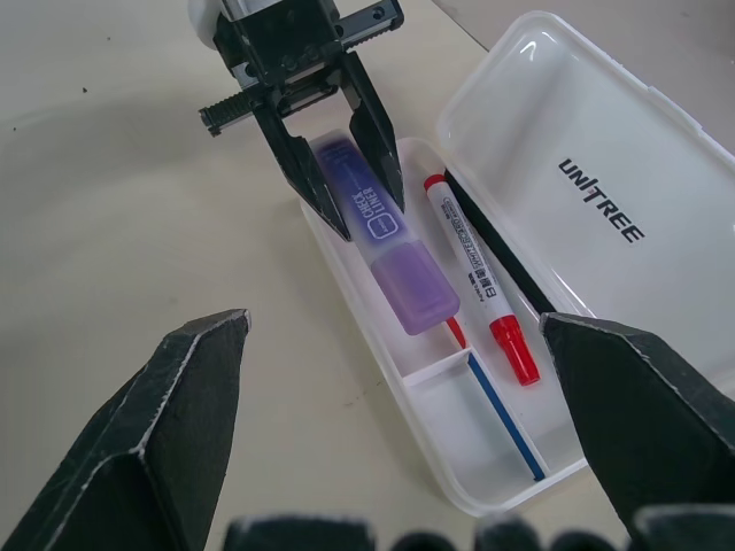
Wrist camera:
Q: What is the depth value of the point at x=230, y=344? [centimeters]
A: Roughly 8.9 cm
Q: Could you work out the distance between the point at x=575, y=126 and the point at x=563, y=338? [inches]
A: Roughly 6.5 in
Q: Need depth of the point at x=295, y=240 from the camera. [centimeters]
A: Roughly 25.2 cm
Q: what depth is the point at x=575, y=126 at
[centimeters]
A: Roughly 22.0 cm
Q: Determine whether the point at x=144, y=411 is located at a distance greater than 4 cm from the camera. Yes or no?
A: Yes
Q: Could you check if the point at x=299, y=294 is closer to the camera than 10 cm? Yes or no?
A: No
